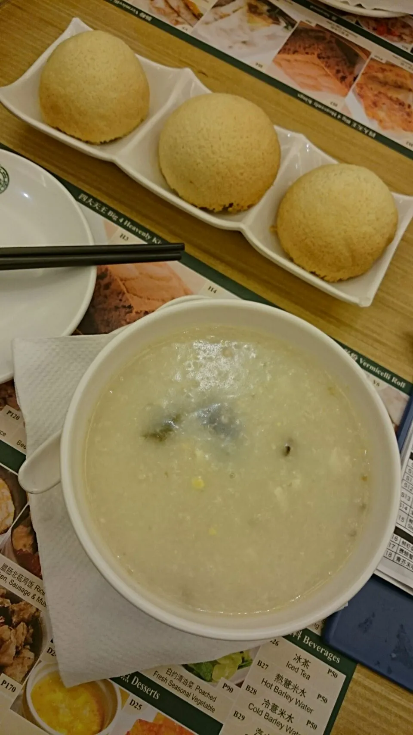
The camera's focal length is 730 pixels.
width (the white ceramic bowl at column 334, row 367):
0.150 metres
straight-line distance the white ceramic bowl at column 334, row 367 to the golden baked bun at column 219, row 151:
0.188 metres
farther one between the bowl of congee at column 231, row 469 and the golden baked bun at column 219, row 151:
the golden baked bun
